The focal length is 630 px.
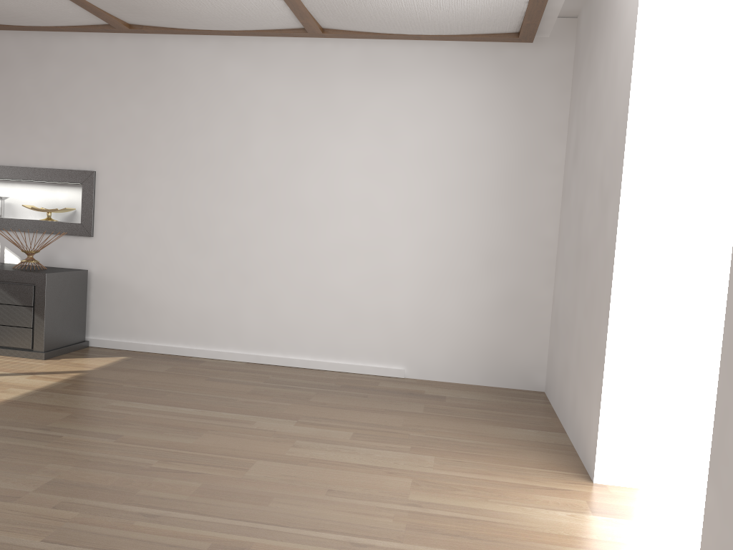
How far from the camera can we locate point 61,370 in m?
4.18

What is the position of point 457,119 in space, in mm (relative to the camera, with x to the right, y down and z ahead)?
(645, -1100, 4486)

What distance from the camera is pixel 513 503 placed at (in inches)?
100

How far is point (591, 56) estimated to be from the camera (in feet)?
12.1

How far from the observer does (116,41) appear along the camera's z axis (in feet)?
15.9

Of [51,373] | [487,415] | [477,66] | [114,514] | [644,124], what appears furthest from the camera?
[477,66]

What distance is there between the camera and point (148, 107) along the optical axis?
483cm

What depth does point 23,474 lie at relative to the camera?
2507 millimetres

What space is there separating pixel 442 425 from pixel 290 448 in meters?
0.95

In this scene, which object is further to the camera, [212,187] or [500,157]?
[212,187]

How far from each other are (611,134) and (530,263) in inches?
62.0

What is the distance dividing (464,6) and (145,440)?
9.25 ft

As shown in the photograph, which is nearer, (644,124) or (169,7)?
(644,124)

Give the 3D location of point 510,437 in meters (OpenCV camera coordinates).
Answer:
(0.77, 0.87, 3.41)

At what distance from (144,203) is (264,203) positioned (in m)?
0.96

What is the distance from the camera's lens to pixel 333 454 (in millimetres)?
2966

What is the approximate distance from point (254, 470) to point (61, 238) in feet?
10.5

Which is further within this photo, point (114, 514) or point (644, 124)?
point (644, 124)

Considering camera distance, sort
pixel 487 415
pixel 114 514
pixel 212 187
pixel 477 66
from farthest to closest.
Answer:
pixel 212 187
pixel 477 66
pixel 487 415
pixel 114 514

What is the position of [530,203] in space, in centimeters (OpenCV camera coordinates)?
(115, -50, 445)

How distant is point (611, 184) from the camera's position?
293cm

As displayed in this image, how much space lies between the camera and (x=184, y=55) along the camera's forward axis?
4761mm

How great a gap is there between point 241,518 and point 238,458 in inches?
23.2
